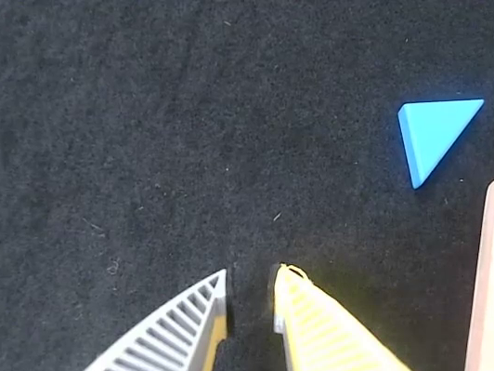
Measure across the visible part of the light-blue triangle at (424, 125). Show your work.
Real size ≈ 2.5 cm
Edges: (400, 107), (452, 146)
Size in the image = √((452 − 400)² + (146 − 107)²) = 65 px
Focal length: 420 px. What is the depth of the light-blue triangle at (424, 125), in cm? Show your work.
Distance = focal length × real size / size in the image = 420 × 2.5 / 65 = 16.2 cm
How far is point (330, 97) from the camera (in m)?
0.18
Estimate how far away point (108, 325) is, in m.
0.15
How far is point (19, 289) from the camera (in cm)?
15.1
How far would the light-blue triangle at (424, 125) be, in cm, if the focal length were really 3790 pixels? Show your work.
Distance = focal length × real size / size in the image = 3790 × 2.5 / 65 = 145.8 cm
